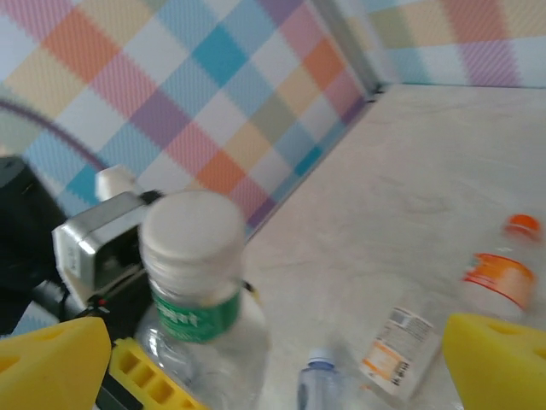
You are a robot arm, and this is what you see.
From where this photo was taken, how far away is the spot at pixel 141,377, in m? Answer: 0.166 m
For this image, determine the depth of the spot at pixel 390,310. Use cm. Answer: 43.9 cm
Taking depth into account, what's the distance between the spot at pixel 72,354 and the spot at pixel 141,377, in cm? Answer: 10.3 cm
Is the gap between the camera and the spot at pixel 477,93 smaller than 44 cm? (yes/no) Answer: no
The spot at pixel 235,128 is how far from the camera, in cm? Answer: 72.8 cm
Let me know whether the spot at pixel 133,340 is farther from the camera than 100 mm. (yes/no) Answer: yes
